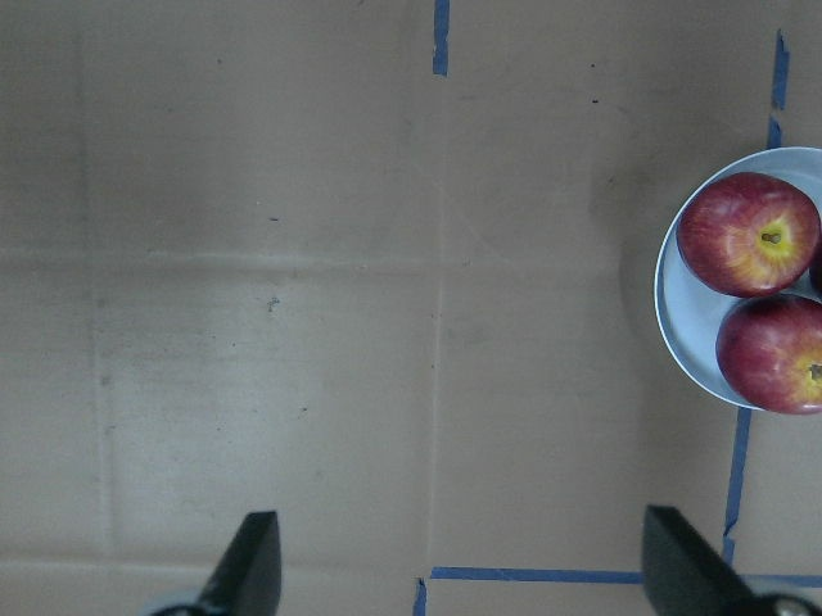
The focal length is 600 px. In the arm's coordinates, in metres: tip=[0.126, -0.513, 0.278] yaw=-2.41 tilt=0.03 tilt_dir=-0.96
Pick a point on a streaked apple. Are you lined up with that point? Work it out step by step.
Streaked apple: at (749, 230)
Going straight down, the gripper lands at: (432, 358)
Gap right in the image: about 0.190 m
Gap up in the image: about 0.086 m
Image right, in the arm's axes = (cos(yaw), sin(yaw)) = (cos(-2.41), sin(-2.41)) = (-0.744, -0.668)
Image up, in the arm's axes = (-sin(yaw), cos(yaw)) = (0.668, -0.744)
Move = gap right * image right + gap up * image up = 0.190 * (-0.744, -0.668) + 0.086 * (0.668, -0.744) = (-0.084, -0.191) m
New position = tip + move = (0.126, -0.513) + (-0.084, -0.191) = (0.042, -0.704) m
Distance to move = sqrt((-0.084)^2 + (-0.191)^2) = 0.209 m
Lined up (within 0.02 m)? 0.209 >= 0.02, so no
